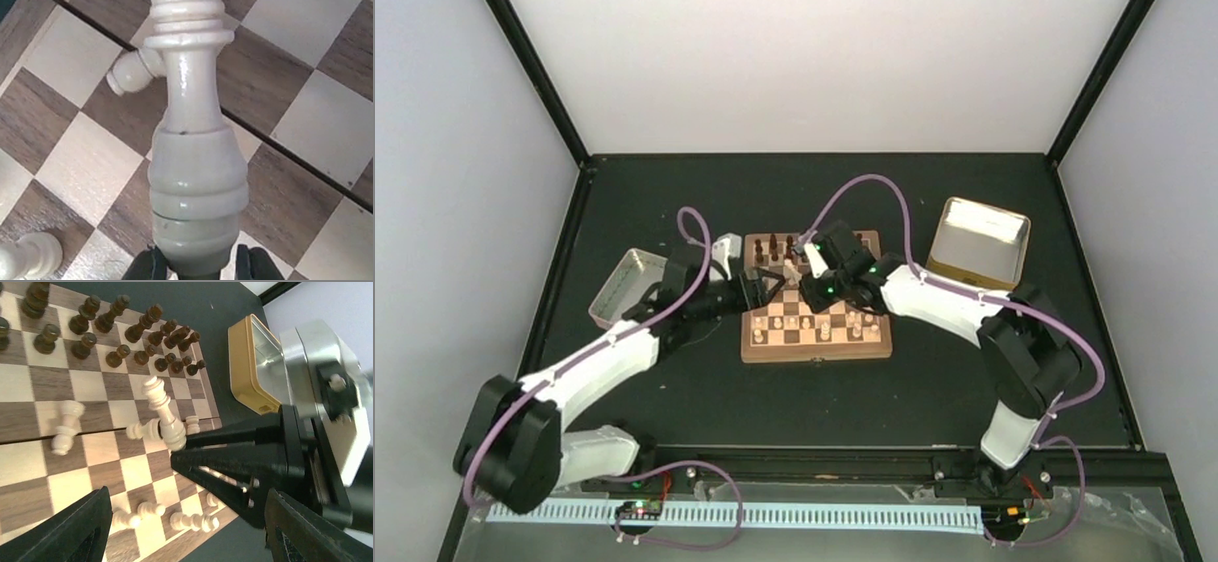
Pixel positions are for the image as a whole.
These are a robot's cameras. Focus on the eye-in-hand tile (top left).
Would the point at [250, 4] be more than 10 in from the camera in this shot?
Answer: no
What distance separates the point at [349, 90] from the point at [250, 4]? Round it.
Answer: around 5 cm
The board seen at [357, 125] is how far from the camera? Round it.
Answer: around 15 cm
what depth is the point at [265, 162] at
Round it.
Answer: around 16 cm
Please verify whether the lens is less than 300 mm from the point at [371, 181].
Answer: yes
